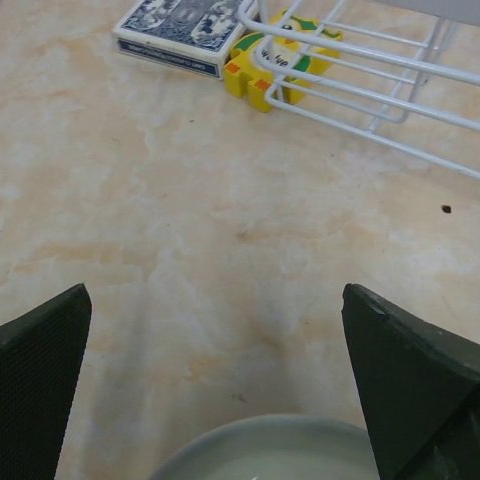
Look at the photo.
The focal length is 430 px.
Quick one: depth of the blue card seen at (180, 24), in cm?
29.7 centimeters

hmm, the blue card seen at (180, 24)... left of my hand or right?
left

